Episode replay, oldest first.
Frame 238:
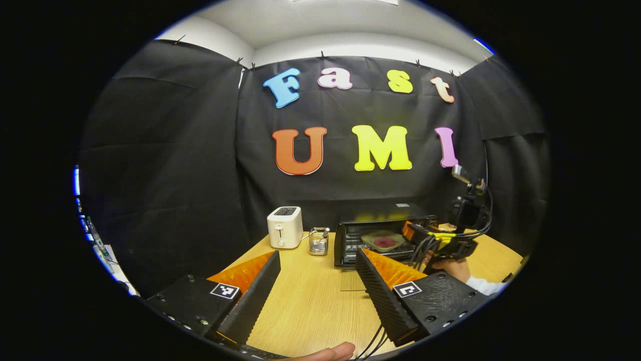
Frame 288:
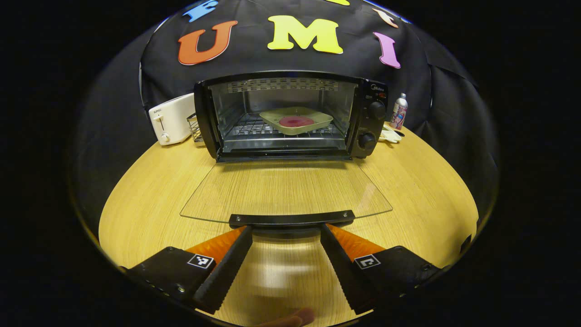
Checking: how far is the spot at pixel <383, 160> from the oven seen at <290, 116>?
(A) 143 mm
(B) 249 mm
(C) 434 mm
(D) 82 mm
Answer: B
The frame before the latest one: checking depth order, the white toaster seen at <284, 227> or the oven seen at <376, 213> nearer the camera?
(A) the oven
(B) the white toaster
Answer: A
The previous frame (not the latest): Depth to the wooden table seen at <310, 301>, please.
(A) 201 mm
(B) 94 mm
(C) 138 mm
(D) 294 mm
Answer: D
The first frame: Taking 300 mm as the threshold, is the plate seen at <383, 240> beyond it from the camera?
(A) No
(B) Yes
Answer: B
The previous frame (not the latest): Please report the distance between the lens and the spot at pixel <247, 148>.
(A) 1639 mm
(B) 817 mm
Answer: B
